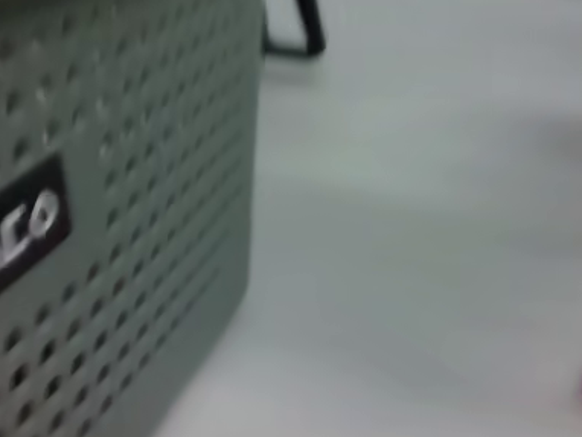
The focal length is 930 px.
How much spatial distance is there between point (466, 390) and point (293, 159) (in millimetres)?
195

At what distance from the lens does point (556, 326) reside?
35.1 cm

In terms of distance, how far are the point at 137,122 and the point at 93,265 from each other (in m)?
0.037

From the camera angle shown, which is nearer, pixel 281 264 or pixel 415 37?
pixel 281 264

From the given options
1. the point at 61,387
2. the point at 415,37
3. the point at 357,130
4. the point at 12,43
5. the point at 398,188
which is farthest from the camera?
the point at 415,37

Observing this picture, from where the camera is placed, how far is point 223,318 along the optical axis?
0.321 metres

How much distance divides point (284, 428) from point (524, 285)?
0.435 feet

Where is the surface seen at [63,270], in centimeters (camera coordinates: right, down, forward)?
(-5.1, 1.2, 20.7)

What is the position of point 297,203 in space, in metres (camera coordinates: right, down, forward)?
(0.003, -0.007, 0.434)

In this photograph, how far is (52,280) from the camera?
0.204m

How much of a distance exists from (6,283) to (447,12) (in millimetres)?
606

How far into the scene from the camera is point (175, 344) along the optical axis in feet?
0.915

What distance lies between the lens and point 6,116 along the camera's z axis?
7.01 inches

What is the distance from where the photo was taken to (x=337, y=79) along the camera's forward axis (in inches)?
23.25

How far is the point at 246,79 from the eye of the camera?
0.296 metres

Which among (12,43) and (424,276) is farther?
(424,276)

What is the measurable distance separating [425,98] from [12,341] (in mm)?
407

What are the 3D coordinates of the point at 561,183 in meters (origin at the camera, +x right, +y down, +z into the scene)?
(0.133, -0.017, 0.464)

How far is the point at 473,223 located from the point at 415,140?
0.312 ft

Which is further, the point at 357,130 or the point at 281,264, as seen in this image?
the point at 357,130

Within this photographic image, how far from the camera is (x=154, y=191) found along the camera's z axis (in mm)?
244

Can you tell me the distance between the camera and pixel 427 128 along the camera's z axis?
522 millimetres

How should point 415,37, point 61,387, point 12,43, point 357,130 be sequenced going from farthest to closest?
point 415,37, point 357,130, point 61,387, point 12,43
